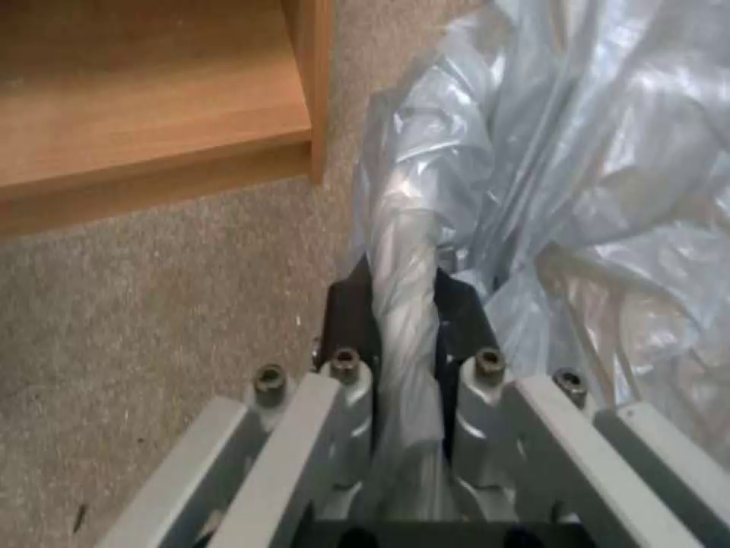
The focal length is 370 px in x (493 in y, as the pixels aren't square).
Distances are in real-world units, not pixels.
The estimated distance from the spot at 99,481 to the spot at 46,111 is 23.7 cm.
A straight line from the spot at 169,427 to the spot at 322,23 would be 27.8 cm long.
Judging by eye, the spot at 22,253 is 33.1 cm from the camera.
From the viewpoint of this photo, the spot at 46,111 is 31.4 cm away.
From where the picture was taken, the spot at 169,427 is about 31.2 cm away.
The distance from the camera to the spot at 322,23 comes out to 28.9 cm.
